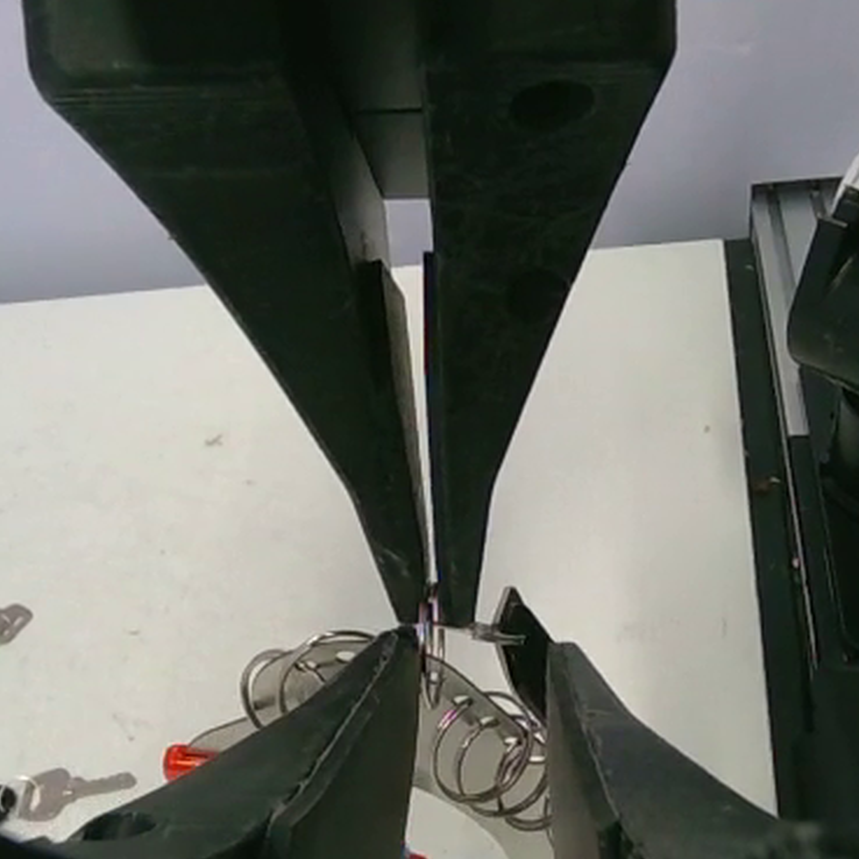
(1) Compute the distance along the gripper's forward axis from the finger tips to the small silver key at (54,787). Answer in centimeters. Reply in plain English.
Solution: Looks like 9.5 centimetres.
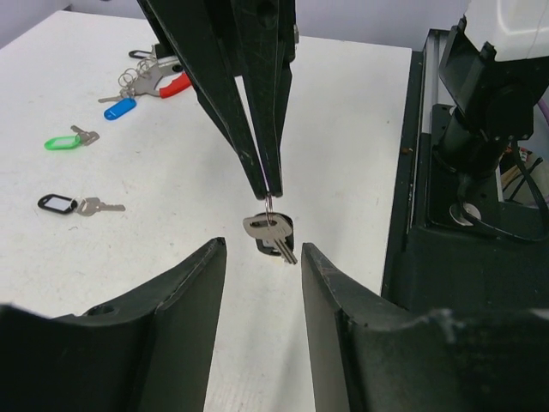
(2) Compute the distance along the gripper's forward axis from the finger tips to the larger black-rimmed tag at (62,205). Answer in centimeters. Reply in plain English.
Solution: Looks like 15.4 centimetres.
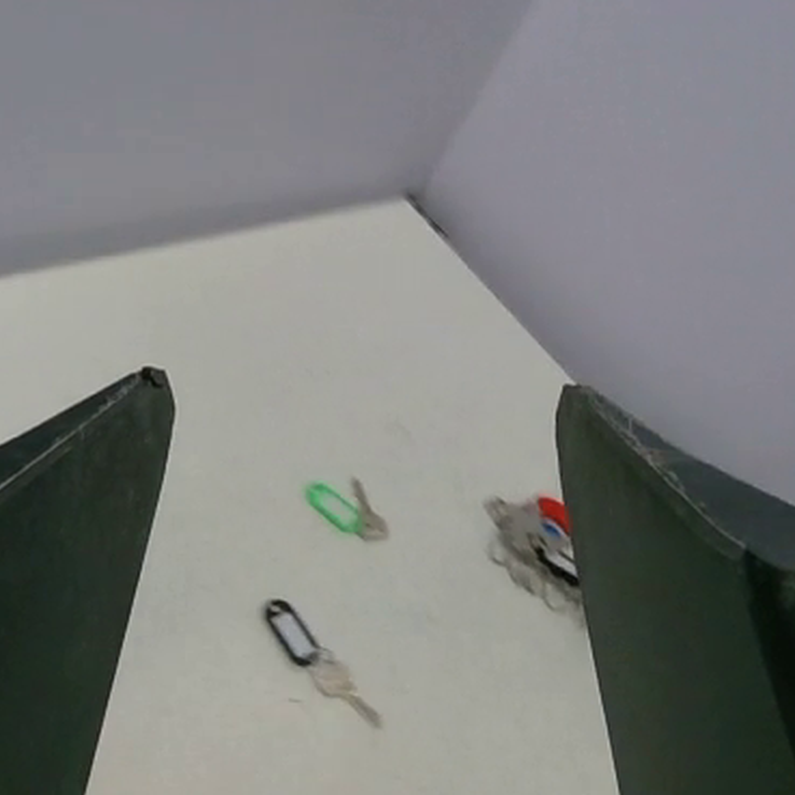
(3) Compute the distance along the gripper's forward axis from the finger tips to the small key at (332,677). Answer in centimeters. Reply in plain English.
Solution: Looks like 7.2 centimetres.
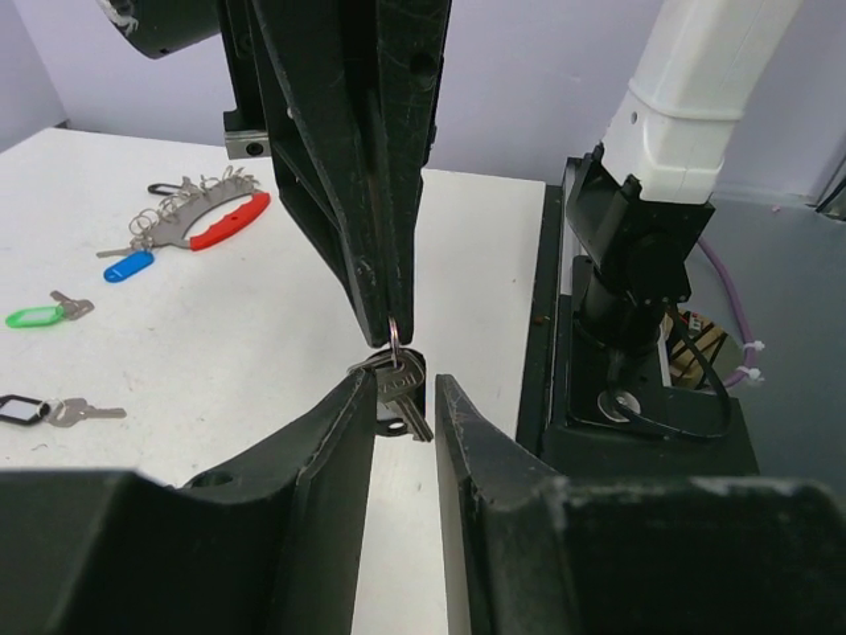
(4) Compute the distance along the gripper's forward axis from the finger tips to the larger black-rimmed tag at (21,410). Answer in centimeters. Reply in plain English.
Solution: Looks like 10.2 centimetres.
